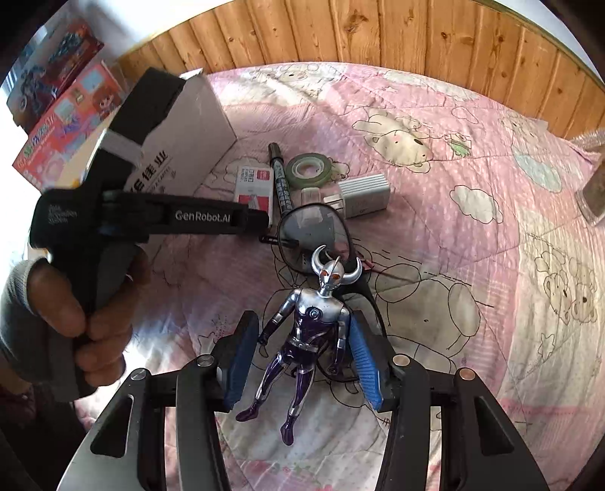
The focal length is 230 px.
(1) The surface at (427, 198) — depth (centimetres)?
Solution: 19.8 centimetres
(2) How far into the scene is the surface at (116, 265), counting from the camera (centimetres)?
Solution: 8.5 centimetres
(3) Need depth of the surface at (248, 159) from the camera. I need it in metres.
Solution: 0.263 metres
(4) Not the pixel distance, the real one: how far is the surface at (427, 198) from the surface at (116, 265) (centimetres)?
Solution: 24.6 centimetres
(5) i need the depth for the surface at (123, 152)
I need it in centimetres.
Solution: 7.9 centimetres
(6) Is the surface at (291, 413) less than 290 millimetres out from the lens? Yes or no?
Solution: yes
